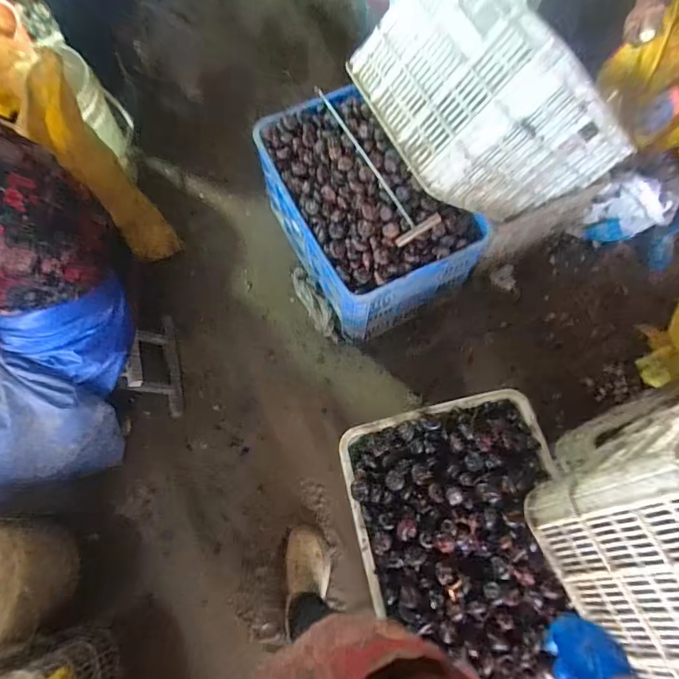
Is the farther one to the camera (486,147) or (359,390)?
(359,390)

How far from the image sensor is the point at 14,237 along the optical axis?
716 mm

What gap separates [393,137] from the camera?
97.4cm

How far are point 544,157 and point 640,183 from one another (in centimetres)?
50.5

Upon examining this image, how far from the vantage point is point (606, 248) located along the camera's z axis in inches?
58.41

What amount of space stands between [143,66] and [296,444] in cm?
164.1

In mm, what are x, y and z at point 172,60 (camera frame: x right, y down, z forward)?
(-696, -1162, 1905)

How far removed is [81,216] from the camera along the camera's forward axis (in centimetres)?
84.5

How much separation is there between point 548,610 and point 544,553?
0.11 meters

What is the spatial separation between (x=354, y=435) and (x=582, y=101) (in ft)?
2.62

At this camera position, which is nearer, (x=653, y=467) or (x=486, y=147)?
(x=653, y=467)

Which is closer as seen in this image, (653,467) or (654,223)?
(653,467)

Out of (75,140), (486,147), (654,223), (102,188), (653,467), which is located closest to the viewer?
(653,467)

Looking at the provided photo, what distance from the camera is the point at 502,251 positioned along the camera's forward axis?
1.36 m

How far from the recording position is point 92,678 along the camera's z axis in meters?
1.01

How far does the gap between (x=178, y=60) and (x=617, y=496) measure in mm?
2165

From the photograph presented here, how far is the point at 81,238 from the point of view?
2.746 ft

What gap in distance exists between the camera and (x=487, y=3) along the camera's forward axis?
2.678 feet

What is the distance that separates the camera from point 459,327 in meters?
1.42

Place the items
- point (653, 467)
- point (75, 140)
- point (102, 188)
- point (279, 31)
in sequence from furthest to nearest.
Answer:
point (279, 31) > point (102, 188) > point (75, 140) > point (653, 467)

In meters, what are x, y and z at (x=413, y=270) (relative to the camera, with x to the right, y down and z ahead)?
(0.182, -0.170, 1.128)

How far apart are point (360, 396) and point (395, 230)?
480mm

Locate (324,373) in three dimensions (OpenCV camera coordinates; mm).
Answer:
(-43, 100, 1354)
